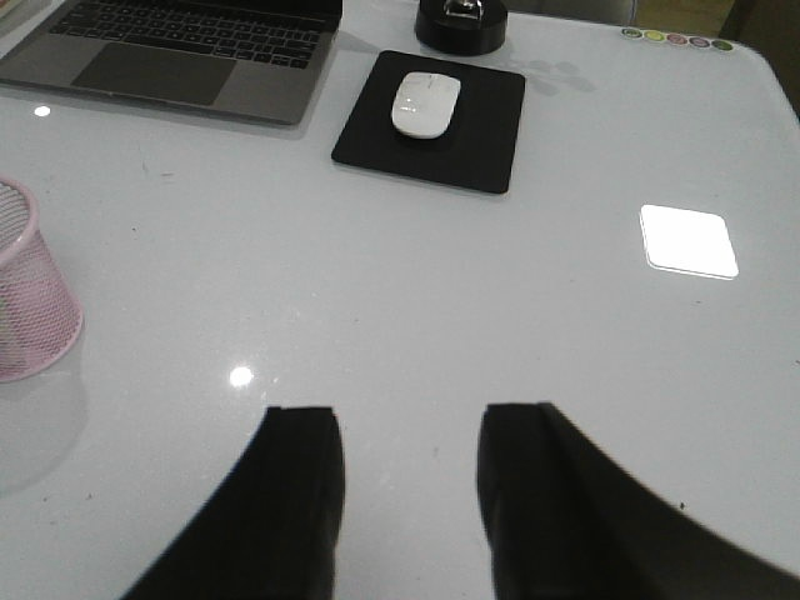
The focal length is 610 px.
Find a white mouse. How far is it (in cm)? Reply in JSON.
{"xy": [426, 96], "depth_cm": 59.9}
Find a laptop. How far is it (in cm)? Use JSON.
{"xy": [245, 59], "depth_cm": 64.3}
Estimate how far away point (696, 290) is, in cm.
49.0
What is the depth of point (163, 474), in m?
0.361
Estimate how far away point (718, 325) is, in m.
0.468
